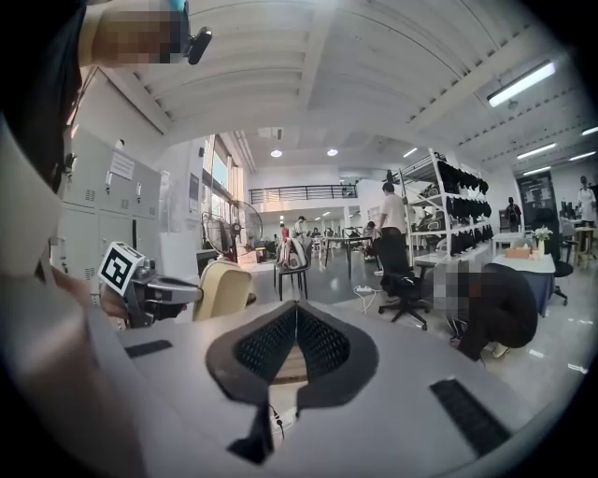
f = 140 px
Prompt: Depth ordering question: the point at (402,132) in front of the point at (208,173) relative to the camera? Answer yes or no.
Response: Yes.

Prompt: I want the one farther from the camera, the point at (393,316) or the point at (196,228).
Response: The point at (196,228).

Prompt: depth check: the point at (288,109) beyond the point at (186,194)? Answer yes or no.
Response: No.

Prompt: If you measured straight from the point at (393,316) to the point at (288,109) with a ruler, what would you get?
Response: 2.99 meters.

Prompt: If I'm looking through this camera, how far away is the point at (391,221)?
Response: 2.12 meters.

